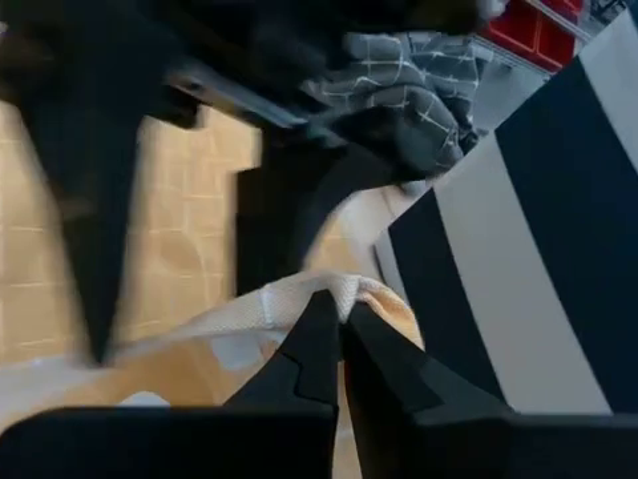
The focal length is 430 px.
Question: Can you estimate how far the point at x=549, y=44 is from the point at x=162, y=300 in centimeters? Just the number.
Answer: 382

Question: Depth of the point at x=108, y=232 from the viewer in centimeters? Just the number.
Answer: 9

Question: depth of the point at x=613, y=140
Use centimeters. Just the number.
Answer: 23

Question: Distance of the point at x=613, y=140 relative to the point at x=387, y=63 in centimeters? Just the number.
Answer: 28

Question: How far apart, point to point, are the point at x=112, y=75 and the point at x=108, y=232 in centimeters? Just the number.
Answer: 3

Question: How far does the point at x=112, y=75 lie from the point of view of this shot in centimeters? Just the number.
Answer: 9

